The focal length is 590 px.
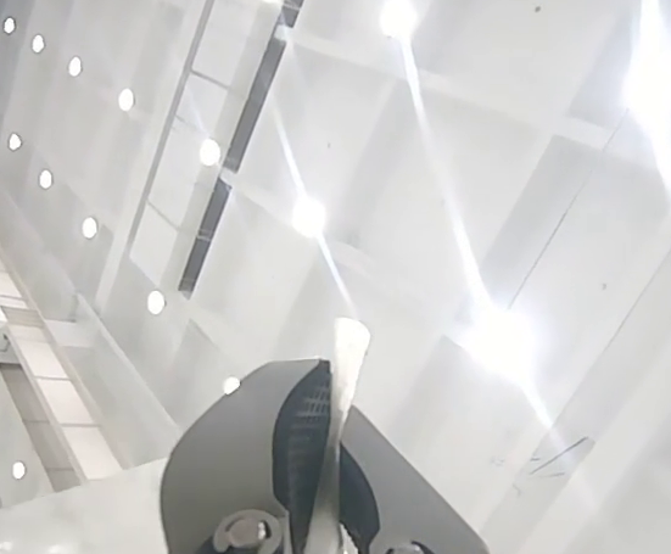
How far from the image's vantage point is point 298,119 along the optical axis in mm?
8176

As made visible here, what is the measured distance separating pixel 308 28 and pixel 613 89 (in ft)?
12.980

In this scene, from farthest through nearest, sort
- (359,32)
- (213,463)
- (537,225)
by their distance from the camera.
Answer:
1. (359,32)
2. (537,225)
3. (213,463)

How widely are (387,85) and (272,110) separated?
71.26 inches

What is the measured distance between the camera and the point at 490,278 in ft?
21.246

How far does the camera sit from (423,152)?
7037 mm

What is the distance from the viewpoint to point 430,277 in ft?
22.343

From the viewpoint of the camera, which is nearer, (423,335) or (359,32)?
(423,335)

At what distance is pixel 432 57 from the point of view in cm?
710.2

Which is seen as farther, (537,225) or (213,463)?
(537,225)

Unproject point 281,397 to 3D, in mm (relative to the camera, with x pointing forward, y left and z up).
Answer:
(109, 10, -23)

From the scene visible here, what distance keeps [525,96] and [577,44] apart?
25.21 inches

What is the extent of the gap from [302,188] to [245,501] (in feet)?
26.304

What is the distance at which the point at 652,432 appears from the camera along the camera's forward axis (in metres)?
5.313

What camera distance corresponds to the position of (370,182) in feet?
24.396

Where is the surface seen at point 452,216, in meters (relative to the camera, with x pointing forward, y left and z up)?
(6.742, -1.296, 0.646)

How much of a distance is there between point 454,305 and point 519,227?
3.390 feet

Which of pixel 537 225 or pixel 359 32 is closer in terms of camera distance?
pixel 537 225

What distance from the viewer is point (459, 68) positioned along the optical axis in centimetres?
688.8

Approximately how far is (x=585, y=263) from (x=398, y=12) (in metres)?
3.671

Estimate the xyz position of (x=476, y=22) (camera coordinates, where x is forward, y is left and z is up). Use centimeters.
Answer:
(684.2, -149.5, 265.8)

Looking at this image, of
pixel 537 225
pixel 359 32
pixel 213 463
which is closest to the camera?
pixel 213 463

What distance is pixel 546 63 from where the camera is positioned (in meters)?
6.344
